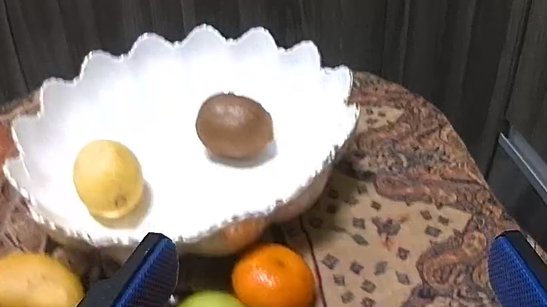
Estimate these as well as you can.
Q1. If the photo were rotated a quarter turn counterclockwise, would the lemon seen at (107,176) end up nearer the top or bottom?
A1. bottom

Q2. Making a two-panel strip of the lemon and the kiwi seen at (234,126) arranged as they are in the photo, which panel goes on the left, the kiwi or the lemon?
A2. the lemon

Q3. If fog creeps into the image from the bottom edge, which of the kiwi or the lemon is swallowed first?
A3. the lemon

